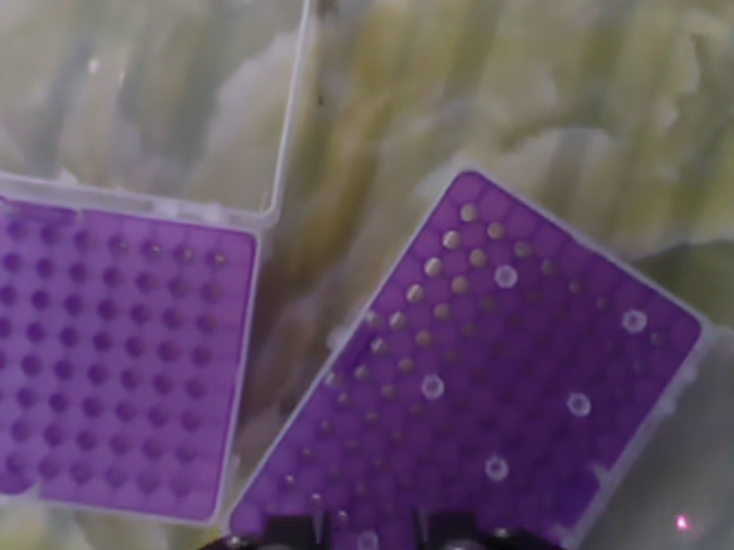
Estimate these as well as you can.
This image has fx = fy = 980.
Point (529, 149) vs point (36, 330): how much deeper into the scene is the first, in cm? Answer in a sentence.
=> The depth of point (529, 149) exceeds that of point (36, 330) by 4.2 cm.
Going by depth from the camera, is point (732, 435) the nearer one relative to point (379, 330)? Answer yes or no.
=> No.
Estimate how far point (379, 330) lies from point (555, 350) in the physical scene. (Unit: cm) Answer in a sentence.
=> Taking depth into account, point (555, 350) and point (379, 330) are 4.8 cm apart.
So how far is point (409, 413) from point (732, 435), in cm? Answer in a sentence.
=> Taking depth into account, point (409, 413) and point (732, 435) are 11.2 cm apart.
Compute the depth of point (462, 476) in camera coordinates. (Unit: cm) Answer in a sentence.
=> Looking through the camera, point (462, 476) is about 26.9 cm away.
Estimate the camera's range to point (555, 350). (Unit: cm) Answer in a sentence.
=> The camera's distance to point (555, 350) comes out to 26.8 cm.
Point (409, 413) closer than 10 cm to the lens? Answer yes or no.
=> No.
